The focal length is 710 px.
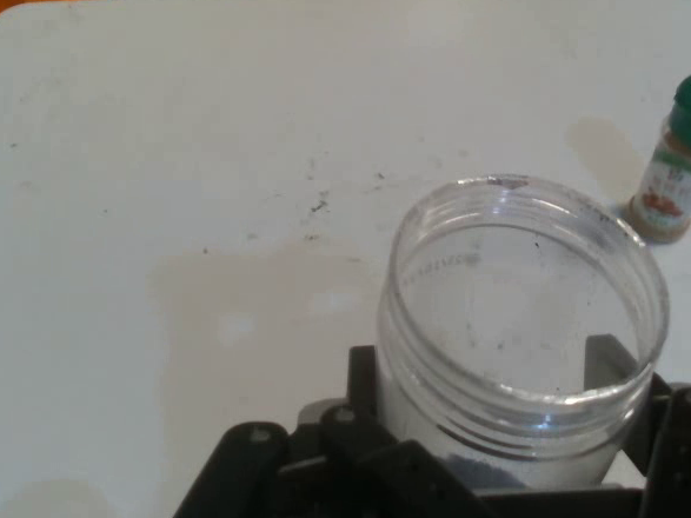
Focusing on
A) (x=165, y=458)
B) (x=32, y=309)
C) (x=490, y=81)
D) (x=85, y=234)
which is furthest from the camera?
(x=490, y=81)

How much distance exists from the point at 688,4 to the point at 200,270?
18.25 inches

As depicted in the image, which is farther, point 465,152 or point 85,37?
point 85,37

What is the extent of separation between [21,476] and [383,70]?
0.367m

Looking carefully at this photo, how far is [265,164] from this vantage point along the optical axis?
48.4cm

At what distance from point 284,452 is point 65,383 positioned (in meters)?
0.291

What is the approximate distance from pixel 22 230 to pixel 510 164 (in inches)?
12.46

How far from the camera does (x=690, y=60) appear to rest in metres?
0.547

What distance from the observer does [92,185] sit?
1.556 ft

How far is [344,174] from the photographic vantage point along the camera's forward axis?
47.7 centimetres

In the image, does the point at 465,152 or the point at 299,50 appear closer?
the point at 465,152

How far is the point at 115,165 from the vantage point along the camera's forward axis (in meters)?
0.486

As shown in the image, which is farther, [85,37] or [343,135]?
[85,37]

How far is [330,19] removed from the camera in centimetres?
58.9

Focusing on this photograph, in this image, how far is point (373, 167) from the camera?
480mm

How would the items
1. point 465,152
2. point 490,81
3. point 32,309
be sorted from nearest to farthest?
point 32,309
point 465,152
point 490,81

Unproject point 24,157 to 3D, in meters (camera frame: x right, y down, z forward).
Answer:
(-0.218, -0.069, 0.491)

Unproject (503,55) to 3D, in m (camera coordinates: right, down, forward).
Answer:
(0.123, -0.158, 0.554)

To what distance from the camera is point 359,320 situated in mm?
404

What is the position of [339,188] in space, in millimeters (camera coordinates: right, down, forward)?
(-4, -46, 469)

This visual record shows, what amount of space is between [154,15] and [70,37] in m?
0.069

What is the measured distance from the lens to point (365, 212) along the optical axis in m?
0.456

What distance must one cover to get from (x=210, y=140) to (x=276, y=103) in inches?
2.34
